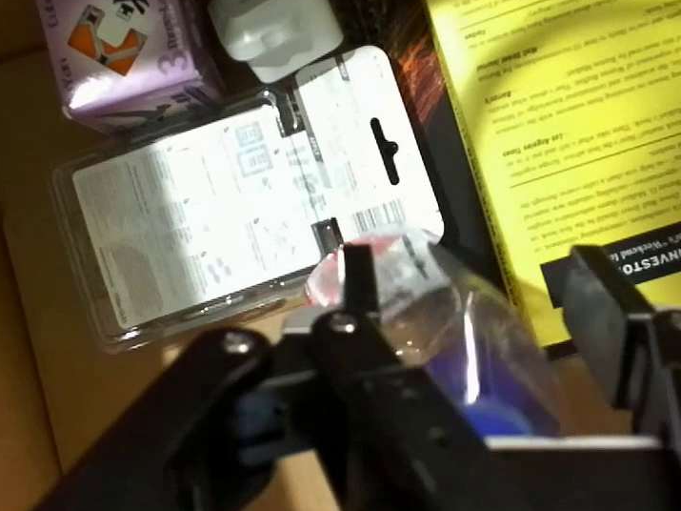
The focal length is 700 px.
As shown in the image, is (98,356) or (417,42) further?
(98,356)

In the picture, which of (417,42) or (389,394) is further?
(417,42)

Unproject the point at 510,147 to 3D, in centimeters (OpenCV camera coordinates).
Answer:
(7.4, -4.7, 30.1)

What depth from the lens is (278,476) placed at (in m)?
0.353

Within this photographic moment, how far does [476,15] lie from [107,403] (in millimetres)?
260

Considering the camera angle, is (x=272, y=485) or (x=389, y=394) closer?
(x=389, y=394)

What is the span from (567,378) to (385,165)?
13.1cm

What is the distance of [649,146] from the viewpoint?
29.3 centimetres

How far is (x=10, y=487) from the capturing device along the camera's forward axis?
32.1 centimetres

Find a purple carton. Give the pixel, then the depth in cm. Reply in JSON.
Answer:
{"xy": [128, 39], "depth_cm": 29.5}

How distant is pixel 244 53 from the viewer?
30.1 centimetres

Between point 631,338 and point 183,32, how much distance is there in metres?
0.230

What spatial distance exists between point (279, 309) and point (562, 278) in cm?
13.4

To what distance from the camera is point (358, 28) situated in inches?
13.34

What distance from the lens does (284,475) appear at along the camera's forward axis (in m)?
0.352

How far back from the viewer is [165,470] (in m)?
0.090

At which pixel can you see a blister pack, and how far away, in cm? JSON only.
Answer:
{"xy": [211, 204], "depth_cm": 33.3}

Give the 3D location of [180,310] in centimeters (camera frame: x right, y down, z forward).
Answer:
(-7.7, 2.6, 34.0)

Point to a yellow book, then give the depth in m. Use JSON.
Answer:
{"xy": [630, 110], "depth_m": 0.294}

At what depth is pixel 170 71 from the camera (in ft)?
0.963
